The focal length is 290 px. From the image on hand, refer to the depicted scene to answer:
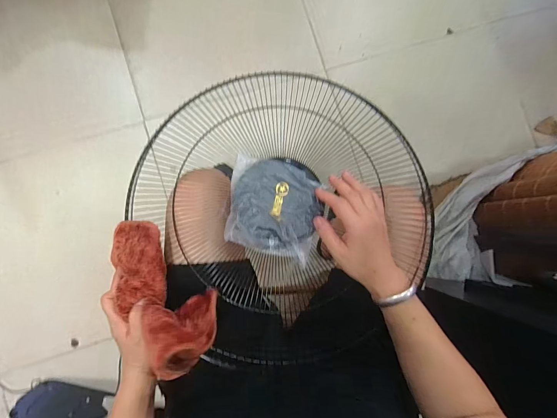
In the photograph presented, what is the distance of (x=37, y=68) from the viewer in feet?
2.900

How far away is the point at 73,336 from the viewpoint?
85.3 centimetres

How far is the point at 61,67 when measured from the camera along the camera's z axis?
0.881 metres

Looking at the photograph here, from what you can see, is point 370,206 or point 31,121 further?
point 31,121

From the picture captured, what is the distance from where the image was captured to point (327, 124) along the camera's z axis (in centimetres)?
44.9

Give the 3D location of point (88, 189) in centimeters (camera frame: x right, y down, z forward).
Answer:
(-58.0, -5.9, 89.6)

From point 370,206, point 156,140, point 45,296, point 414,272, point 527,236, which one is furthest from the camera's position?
point 45,296

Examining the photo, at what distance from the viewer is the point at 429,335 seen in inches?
13.91

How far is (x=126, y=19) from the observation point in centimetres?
92.3

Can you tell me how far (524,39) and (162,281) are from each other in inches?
55.27

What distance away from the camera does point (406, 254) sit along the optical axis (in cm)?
42.7

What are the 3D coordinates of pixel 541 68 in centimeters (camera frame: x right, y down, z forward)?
(90.2, -48.2, 100.5)

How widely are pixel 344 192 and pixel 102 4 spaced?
103.4 centimetres

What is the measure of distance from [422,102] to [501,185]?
1.139 feet

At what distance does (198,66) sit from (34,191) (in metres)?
0.627

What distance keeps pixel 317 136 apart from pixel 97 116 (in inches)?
30.31

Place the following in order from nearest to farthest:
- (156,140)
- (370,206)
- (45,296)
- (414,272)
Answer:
(370,206), (414,272), (156,140), (45,296)

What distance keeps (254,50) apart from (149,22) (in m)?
0.343

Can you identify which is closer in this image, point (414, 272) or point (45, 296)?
point (414, 272)

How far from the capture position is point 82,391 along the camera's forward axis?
778mm

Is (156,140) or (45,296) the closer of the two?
(156,140)

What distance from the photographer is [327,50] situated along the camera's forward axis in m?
0.958

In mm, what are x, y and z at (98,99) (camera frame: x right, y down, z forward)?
(-544, -330, 887)
